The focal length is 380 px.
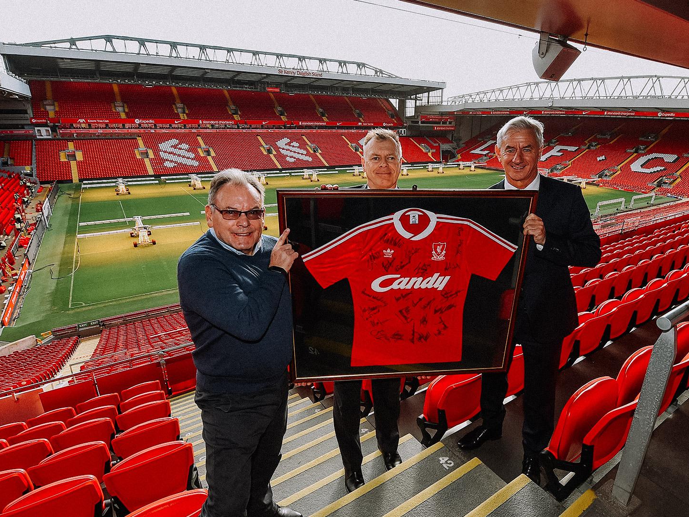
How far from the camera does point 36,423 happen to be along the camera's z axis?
439 cm

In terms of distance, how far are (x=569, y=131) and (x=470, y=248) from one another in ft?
157

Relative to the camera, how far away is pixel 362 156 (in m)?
2.55

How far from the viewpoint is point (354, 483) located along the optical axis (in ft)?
7.67

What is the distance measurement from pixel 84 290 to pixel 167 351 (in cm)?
799

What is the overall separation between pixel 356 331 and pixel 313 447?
4.87 feet

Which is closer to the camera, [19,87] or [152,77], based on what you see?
[19,87]

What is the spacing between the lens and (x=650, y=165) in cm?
3072

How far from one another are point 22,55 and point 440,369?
1559 inches

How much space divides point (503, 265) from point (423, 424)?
4.30ft

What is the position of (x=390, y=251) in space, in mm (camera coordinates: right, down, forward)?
(242, -38, 1927)

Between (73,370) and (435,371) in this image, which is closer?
(435,371)

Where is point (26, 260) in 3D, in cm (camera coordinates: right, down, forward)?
(-1089, 8, 1368)

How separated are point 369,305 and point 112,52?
38071 millimetres

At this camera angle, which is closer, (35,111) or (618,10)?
(618,10)

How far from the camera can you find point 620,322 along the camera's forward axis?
3701 mm

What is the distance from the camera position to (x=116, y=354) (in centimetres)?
731

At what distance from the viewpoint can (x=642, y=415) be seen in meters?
1.67

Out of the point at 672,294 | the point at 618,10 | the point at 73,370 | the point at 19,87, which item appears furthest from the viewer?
the point at 19,87

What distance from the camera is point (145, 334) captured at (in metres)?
8.97

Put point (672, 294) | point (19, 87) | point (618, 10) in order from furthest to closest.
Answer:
point (19, 87) → point (672, 294) → point (618, 10)

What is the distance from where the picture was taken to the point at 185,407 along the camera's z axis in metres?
5.38

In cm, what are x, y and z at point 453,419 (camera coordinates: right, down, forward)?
(77, 112, 259)
